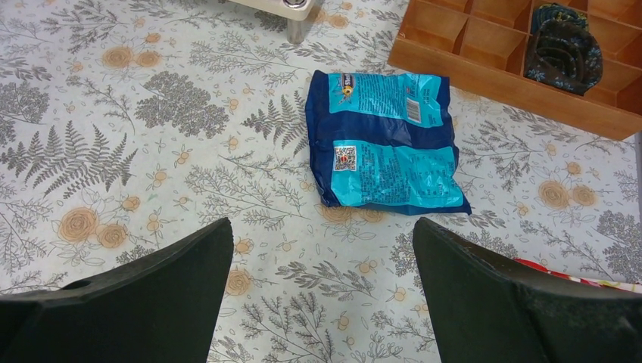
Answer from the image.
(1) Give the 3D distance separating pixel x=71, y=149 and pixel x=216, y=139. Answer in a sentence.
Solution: That's roughly 17.2 cm.
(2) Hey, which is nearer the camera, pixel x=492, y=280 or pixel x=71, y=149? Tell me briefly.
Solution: Pixel x=492, y=280, I think.
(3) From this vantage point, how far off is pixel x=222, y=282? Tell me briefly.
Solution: Around 13.5 cm.
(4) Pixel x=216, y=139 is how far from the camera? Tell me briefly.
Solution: Around 41.0 cm.
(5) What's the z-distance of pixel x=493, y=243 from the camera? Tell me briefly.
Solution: 38.5 cm or so.
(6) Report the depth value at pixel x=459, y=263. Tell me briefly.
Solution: Around 9.8 cm.
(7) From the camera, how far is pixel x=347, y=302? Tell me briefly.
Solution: 34.7 cm.
